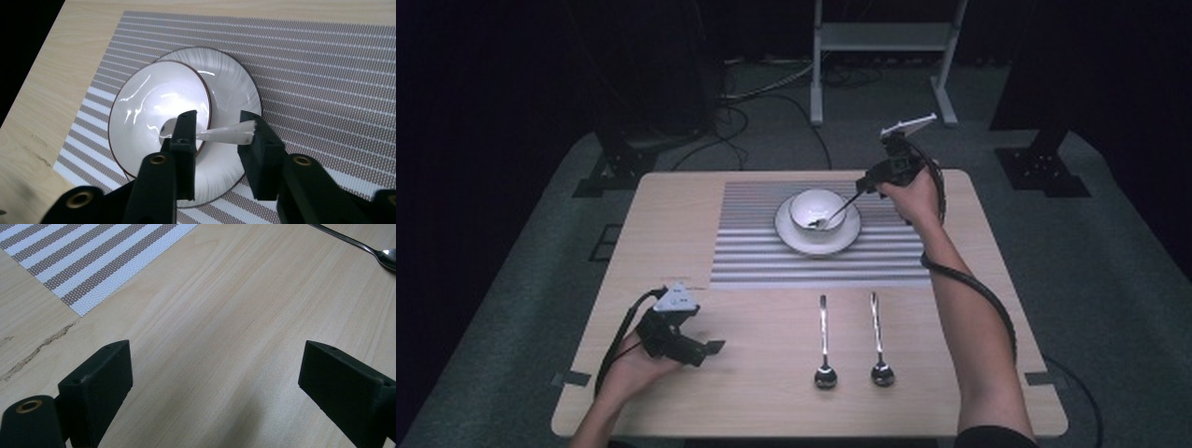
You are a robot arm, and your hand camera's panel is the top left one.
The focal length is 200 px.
- What is the true 3D distance from point column 176, row 82 to the placemat at column 328, row 70, in cm? Reply in plain English.
- The direct distance between point column 176, row 82 and the placemat at column 328, row 70 works out to 15.8 centimeters.
- What is the true 3D distance from the saucer at column 233, row 84 to point column 122, row 111, in cm? Reply in plain English.
- The direct distance between the saucer at column 233, row 84 and point column 122, row 111 works out to 12.7 centimeters.
- What is the true 3D distance from point column 204, row 18 to the bowl at column 141, row 106, in cm? Reply in plain English.
- The direct distance between point column 204, row 18 and the bowl at column 141, row 106 works out to 16.3 centimeters.
- What is the true 3D distance from point column 165, row 37 to point column 57, row 19, in cm? Reply in plain English.
- The direct distance between point column 165, row 37 and point column 57, row 19 works out to 31.6 centimeters.
- What is the true 3D distance from point column 352, row 95 to point column 123, row 31, in cm? Reply in plain English.
- The direct distance between point column 352, row 95 and point column 123, row 31 works out to 34.6 centimeters.
- Distance of the bowl at column 141, row 106 from camera < 38 centimeters?
- yes
- depth of the placemat at column 328, row 70
Give it in cm. Reply in plain English.
- In camera coordinates, the placemat at column 328, row 70 has a depth of 21.0 centimeters.
- What's the range from the camera to the saucer at column 233, row 84, in cm? Reply in plain English.
- Measured from the camera, the saucer at column 233, row 84 is 23.4 centimeters away.
